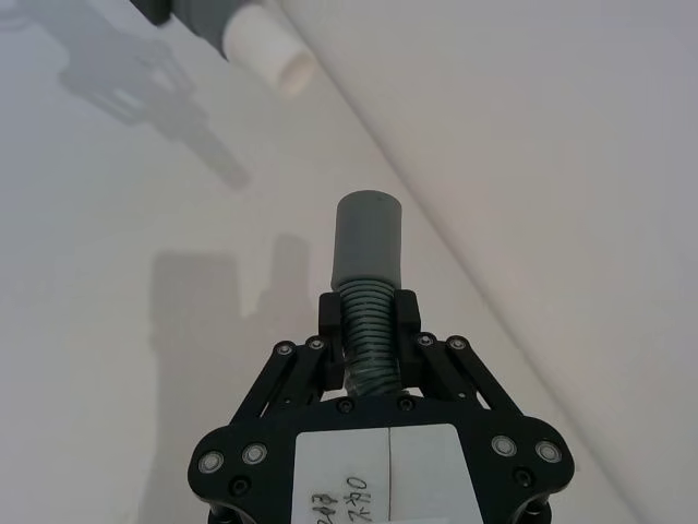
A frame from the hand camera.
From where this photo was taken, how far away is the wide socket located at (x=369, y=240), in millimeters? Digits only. 166
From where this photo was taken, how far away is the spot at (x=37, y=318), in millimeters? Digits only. 202
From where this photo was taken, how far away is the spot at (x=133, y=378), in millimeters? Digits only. 209
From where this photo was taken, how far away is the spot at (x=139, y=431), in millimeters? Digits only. 200
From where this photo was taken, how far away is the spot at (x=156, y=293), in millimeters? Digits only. 233
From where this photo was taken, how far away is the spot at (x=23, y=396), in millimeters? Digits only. 187
